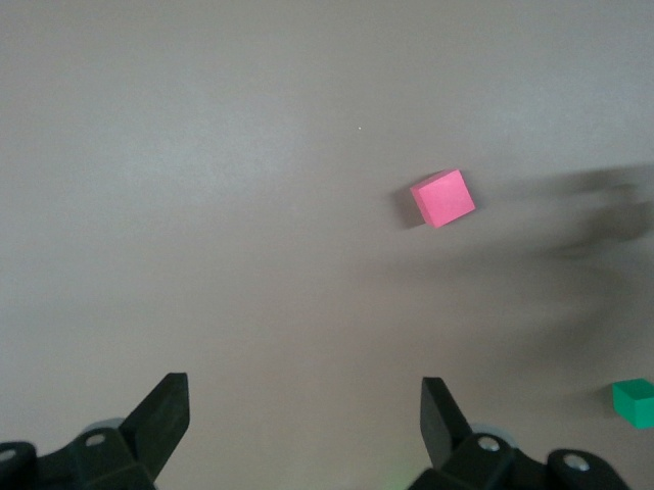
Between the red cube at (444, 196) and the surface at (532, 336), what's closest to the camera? red cube at (444, 196)
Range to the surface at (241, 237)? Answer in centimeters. 60.4
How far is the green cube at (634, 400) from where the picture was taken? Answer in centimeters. 59.6
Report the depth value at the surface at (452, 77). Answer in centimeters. 55.6
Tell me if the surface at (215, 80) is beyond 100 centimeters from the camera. no
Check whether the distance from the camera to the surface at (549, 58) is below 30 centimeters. no
